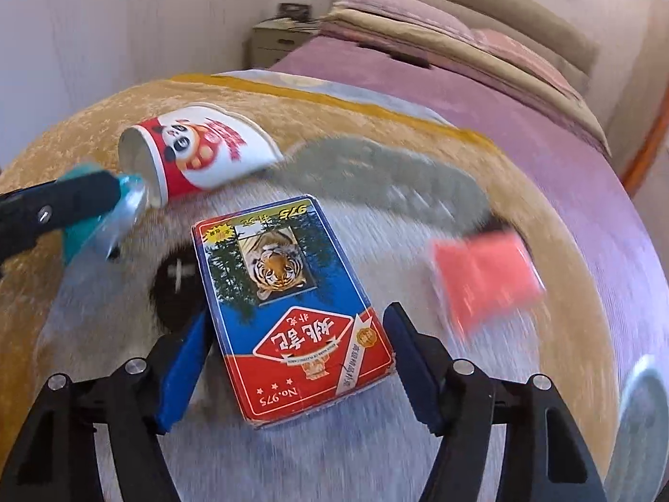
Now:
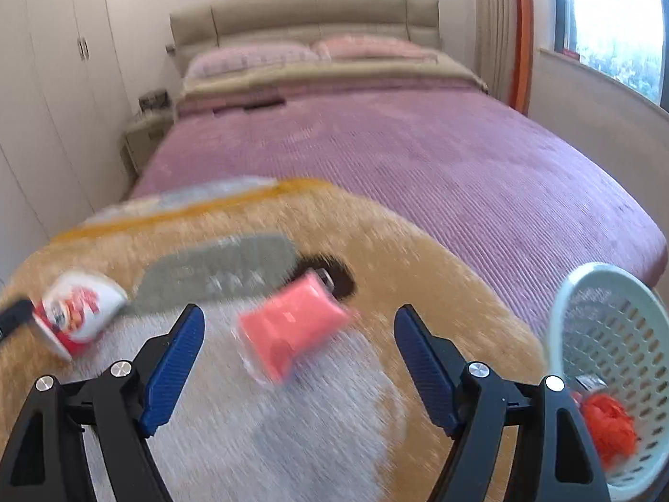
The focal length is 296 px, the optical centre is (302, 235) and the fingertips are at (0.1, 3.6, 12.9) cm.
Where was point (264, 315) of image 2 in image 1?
[472, 257]
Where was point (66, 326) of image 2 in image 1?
[186, 156]
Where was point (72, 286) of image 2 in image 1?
[207, 116]
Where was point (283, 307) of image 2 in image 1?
[494, 257]
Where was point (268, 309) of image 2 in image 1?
[476, 251]
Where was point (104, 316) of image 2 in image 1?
[243, 168]
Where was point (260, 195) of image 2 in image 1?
[448, 132]
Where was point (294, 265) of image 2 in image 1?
[486, 217]
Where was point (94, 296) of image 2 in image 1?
[238, 136]
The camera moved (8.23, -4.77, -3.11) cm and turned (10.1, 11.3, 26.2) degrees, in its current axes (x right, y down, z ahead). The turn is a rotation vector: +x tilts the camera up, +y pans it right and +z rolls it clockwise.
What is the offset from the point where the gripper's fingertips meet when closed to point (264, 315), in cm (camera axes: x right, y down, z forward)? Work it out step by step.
In image 1: (472, 257)
Lens distortion: too large to triangulate
Depth by eye ≈ 17.2 cm
Right of the camera ≈ -2.3 cm
Down from the camera ≈ 4.8 cm
Offset = (right, down, depth) - fingertips = (-2.3, 4.8, 17.2) - (0.1, 3.6, 12.9) = (-2.4, 1.2, 4.3) cm
Between the fingers? no
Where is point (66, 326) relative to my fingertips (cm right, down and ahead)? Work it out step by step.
In image 1: (186, 156)
Lens distortion: too large to triangulate
Depth by eye ≈ 15.8 cm
Right of the camera ≈ -17.5 cm
Down from the camera ≈ 6.7 cm
Offset = (right, down, depth) - fingertips = (-17.5, 6.7, 15.8) - (0.1, 3.6, 12.9) = (-17.6, 3.1, 2.9) cm
Between the fingers? no
